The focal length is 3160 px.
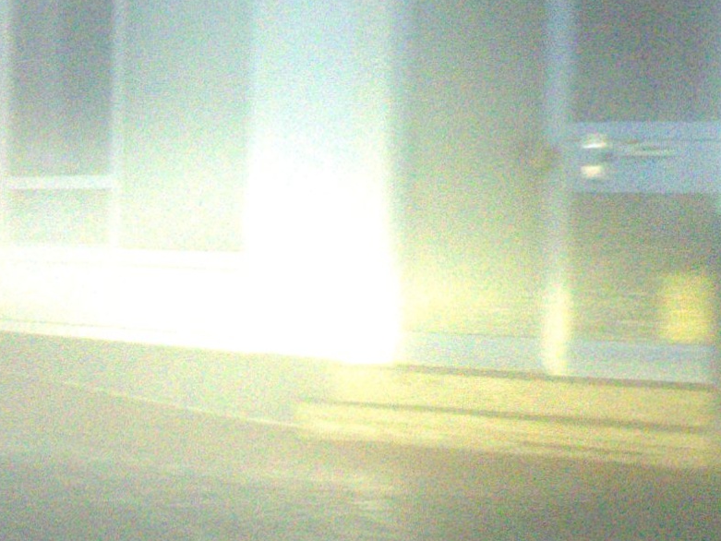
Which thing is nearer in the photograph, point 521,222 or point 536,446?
point 536,446

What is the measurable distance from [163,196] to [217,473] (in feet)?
11.0

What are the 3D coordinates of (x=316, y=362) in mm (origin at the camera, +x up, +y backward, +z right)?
(-472, -16304, -230)

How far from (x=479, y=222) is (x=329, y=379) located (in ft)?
3.72

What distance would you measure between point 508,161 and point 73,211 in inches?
162

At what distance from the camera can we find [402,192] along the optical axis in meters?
15.8

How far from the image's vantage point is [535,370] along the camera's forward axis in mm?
15287

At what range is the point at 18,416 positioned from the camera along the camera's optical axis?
1731cm

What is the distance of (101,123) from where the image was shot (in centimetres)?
1859

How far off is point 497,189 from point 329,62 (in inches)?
43.0

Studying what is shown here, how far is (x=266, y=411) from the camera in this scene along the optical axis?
16.7 m

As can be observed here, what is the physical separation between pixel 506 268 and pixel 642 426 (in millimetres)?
1829

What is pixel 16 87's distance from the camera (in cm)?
1959

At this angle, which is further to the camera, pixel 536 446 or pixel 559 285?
pixel 559 285

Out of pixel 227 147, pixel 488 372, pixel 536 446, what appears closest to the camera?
pixel 536 446

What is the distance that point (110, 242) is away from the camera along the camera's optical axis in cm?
1831

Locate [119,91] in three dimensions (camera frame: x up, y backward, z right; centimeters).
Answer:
(104, -1846, -141)

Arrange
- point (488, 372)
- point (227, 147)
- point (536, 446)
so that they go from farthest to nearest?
point (227, 147)
point (488, 372)
point (536, 446)

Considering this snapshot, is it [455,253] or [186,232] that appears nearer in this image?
[455,253]

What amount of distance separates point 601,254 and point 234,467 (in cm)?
202

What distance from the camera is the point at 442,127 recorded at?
1578cm

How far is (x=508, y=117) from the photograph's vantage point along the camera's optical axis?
15.9 metres

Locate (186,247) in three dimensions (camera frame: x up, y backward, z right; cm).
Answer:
(12, -1764, -97)
